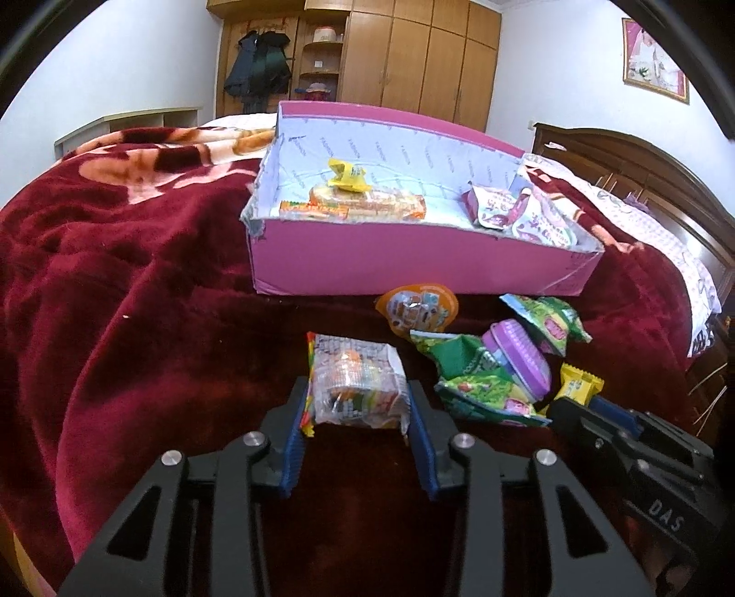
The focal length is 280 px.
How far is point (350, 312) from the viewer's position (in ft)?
0.52

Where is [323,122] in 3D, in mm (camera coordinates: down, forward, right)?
(-175, 214, -30)

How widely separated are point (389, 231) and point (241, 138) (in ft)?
1.66

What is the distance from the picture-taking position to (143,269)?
0.12m

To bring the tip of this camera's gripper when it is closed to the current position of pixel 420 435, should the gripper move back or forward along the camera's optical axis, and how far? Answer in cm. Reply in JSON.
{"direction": "back", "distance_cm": 4.5}

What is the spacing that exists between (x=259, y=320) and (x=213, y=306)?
0.03m

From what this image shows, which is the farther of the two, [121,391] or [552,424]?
[552,424]

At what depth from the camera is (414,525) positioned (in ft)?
0.27

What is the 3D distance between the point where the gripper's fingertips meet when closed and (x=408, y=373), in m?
0.03

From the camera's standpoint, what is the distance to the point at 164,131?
12.03 inches

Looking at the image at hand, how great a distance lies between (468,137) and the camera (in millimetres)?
238

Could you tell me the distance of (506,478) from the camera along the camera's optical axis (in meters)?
0.06

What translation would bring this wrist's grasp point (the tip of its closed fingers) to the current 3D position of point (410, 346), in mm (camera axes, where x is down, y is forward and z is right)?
(-17, 25, 31)

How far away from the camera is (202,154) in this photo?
1.097 feet

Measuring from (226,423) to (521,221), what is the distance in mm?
240

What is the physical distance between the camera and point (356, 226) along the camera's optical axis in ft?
0.41

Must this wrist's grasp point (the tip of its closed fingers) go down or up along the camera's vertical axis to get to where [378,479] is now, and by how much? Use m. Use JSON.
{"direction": "down", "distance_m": 0.031}

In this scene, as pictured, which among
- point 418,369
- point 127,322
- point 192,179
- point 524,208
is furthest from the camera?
point 192,179

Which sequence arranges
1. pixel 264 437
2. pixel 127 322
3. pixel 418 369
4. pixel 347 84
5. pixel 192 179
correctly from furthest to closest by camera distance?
pixel 347 84, pixel 192 179, pixel 418 369, pixel 127 322, pixel 264 437

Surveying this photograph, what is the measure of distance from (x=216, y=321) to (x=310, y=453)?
0.265 ft

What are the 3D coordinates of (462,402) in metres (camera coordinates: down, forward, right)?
(0.037, 0.109, 0.045)

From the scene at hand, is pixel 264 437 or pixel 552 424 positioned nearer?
pixel 264 437

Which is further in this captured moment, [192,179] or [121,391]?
[192,179]

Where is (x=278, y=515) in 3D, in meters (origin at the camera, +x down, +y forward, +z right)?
(0.073, 0.080, -0.028)

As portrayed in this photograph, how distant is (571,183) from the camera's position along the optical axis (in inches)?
28.83

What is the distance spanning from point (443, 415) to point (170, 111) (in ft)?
6.48

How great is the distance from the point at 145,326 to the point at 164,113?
1.84 metres
